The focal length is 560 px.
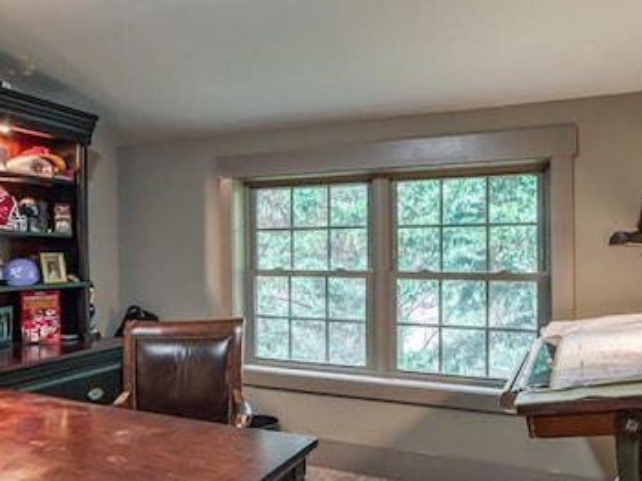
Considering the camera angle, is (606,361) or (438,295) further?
(438,295)

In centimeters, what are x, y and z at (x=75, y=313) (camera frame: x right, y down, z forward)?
(-149, 45, 330)

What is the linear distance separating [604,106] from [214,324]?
2.06 m

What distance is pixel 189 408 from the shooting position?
2329 millimetres

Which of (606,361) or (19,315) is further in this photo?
(19,315)

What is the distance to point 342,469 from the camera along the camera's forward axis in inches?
125

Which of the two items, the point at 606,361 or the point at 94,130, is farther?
the point at 94,130

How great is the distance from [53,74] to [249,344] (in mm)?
1965

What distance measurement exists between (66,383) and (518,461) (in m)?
2.34

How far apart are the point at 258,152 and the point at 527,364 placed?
2317 millimetres

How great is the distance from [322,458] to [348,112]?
1992 millimetres

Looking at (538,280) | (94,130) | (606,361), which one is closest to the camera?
(606,361)

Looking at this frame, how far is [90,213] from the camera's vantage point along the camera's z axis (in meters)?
3.66

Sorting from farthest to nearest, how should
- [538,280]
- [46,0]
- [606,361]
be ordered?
[538,280] → [46,0] → [606,361]

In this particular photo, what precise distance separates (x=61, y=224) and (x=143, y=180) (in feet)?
2.27

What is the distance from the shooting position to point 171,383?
2346mm

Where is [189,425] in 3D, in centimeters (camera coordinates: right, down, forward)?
(-40, 56, 163)

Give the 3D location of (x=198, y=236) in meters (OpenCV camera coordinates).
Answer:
(-0.80, -0.02, 3.60)

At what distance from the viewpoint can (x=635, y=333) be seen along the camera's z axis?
5.34 ft

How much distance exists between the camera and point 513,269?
119 inches

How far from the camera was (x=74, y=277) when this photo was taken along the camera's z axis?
3290 millimetres

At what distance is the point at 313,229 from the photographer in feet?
11.5

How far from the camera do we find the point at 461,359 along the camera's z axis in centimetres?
311
